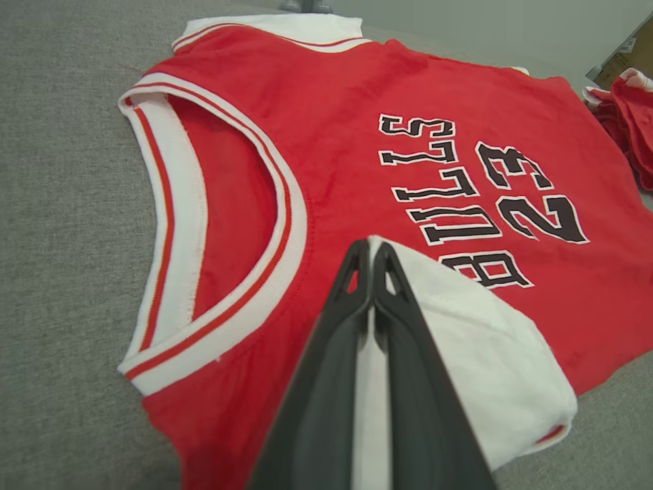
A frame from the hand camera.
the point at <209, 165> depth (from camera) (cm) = 16.5
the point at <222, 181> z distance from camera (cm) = 16.2
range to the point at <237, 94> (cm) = 18.2
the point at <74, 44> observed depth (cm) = 19.0
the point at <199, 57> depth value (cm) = 18.2
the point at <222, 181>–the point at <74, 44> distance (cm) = 12.7
